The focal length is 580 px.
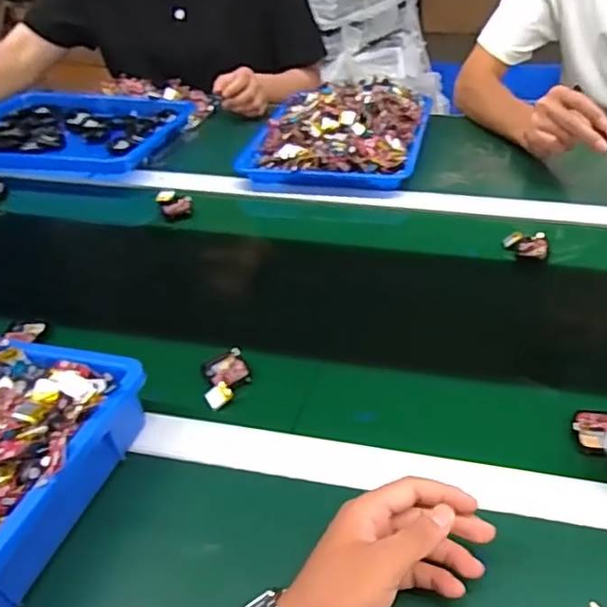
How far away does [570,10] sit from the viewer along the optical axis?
91.0cm

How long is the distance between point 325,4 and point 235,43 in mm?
419

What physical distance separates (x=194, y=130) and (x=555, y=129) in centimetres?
55.2

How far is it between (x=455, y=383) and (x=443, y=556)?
0.827ft

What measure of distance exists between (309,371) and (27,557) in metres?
0.264

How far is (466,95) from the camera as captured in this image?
3.157 feet

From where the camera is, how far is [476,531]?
0.347 metres

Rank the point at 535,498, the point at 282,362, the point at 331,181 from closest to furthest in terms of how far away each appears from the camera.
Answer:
the point at 535,498 < the point at 282,362 < the point at 331,181

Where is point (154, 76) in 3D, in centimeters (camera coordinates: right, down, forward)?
(-24.7, -39.2, 117.2)

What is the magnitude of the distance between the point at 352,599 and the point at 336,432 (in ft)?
0.680

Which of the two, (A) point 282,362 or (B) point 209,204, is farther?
(B) point 209,204

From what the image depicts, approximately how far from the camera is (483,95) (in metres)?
0.939

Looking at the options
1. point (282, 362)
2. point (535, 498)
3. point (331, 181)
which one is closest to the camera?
point (535, 498)

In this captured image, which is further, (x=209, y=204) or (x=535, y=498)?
(x=209, y=204)

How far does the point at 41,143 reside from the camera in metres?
0.970

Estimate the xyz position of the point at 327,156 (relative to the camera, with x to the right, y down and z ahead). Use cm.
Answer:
(4.3, -18.7, 80.8)

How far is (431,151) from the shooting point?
2.781 ft

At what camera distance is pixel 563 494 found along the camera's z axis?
406mm

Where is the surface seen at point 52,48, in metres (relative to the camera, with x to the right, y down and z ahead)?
(-0.416, -0.430, 1.179)

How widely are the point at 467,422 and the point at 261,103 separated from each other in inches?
28.06

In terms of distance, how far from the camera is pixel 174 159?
94.4cm

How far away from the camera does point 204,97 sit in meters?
1.071
